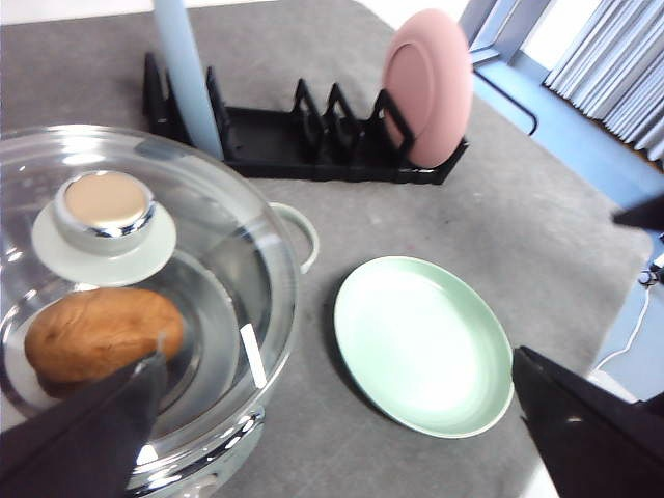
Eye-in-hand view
Checking: how far is the point at 479,453 from my camera right now?
~17.9in
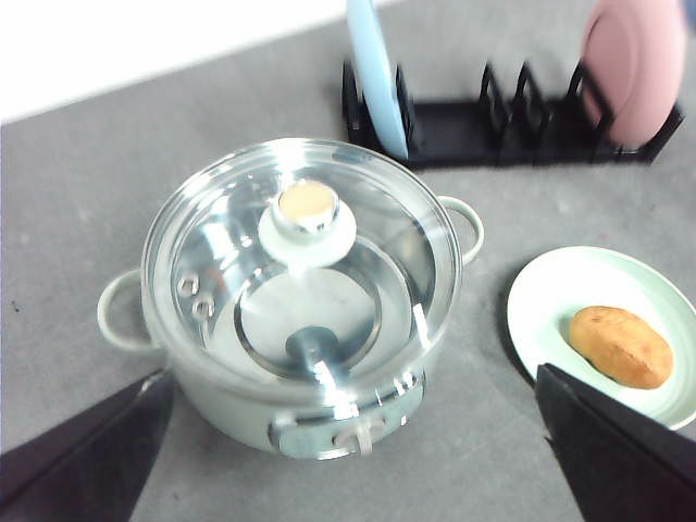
Checking: how far is the point at 400,185 from my camera right now?
~17.2in
